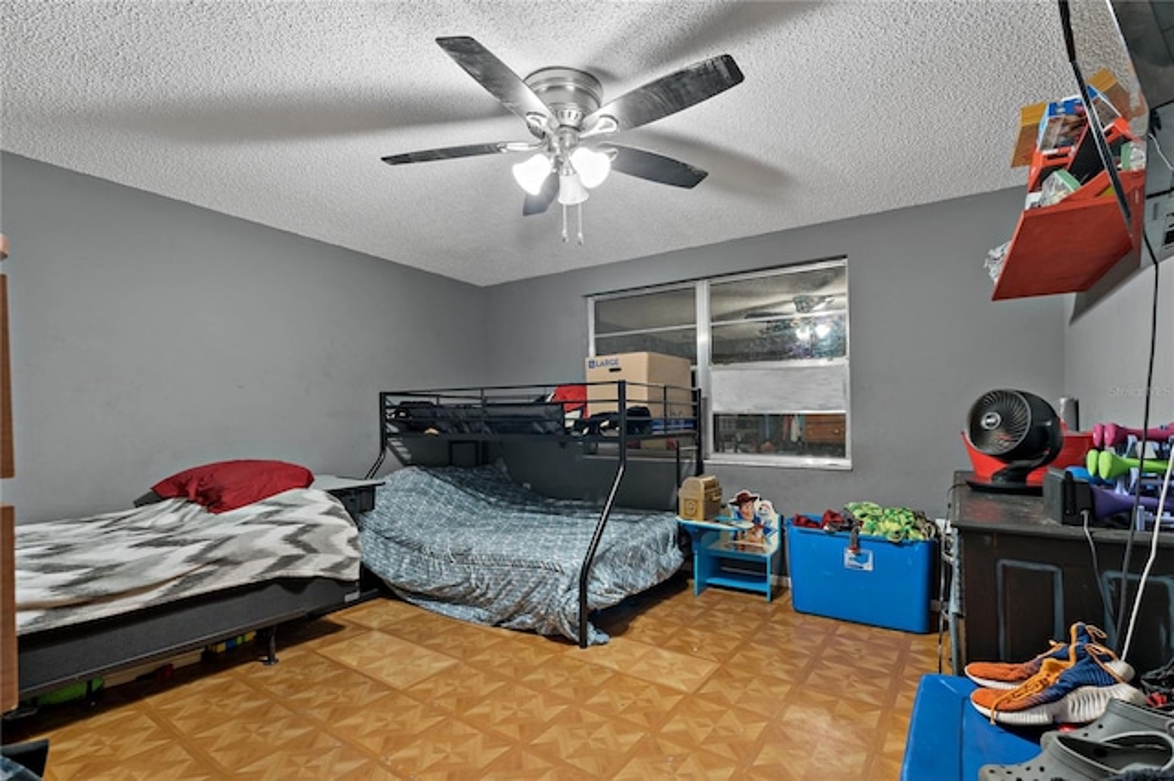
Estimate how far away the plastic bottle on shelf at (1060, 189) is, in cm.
143.2
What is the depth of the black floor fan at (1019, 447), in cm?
161.9
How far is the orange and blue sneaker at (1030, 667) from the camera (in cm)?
103.8
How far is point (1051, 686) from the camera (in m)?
0.92
